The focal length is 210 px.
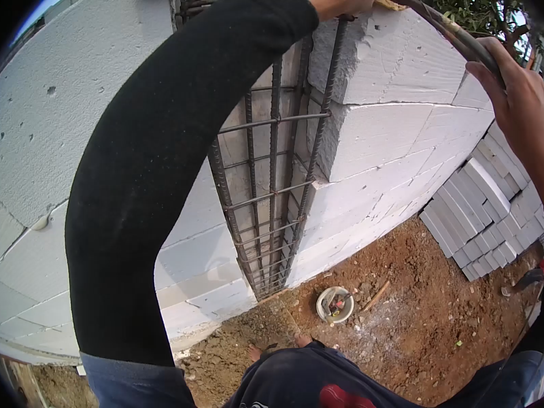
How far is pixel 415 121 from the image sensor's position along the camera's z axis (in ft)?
1.30

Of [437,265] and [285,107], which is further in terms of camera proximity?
[437,265]

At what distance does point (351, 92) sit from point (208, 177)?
0.805 feet

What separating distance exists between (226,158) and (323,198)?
0.25 m

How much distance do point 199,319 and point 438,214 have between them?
202.4cm

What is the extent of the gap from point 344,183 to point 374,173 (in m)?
0.12

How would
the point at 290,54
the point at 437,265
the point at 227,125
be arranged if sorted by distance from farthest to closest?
1. the point at 437,265
2. the point at 227,125
3. the point at 290,54

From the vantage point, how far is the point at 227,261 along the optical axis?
53.0cm

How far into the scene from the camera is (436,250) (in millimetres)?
1433

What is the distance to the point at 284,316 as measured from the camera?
126.4 centimetres

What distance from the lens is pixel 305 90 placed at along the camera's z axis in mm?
330

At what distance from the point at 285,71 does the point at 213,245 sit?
0.37 metres

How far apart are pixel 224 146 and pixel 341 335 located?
1411 millimetres

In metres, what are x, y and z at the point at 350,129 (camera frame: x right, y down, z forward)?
(0.137, -0.133, 0.334)

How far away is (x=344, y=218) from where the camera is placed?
708 mm

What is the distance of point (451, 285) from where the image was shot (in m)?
1.21

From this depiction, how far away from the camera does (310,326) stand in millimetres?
1247

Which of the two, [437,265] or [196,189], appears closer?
[196,189]

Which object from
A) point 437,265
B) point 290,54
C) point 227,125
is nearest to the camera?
point 290,54

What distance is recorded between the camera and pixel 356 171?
1.545 feet

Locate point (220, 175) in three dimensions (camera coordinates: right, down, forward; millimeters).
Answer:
(-75, -41, 295)

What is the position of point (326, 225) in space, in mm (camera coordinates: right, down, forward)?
(180, 71, 674)
